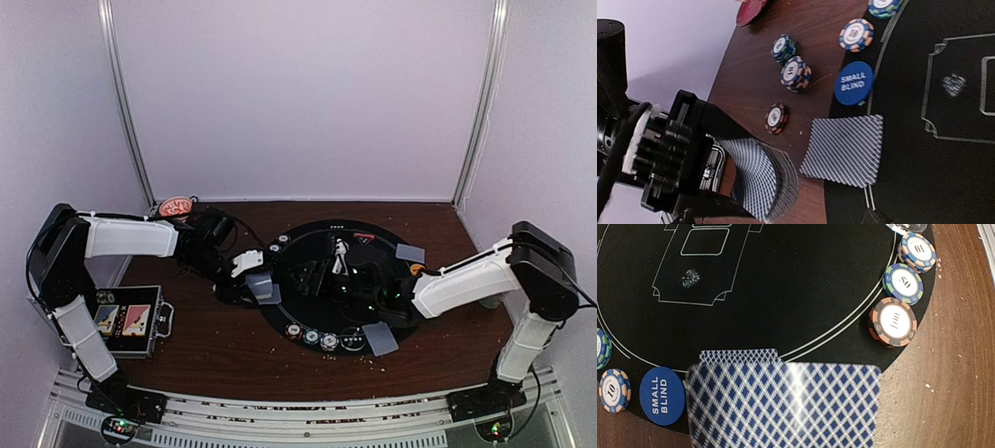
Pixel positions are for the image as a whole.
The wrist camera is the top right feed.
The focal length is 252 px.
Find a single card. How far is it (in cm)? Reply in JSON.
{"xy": [841, 149], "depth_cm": 23.1}
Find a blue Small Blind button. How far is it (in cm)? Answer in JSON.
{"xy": [853, 81], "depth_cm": 25.0}
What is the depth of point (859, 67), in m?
0.249
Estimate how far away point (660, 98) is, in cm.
58.9
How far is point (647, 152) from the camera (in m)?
0.101
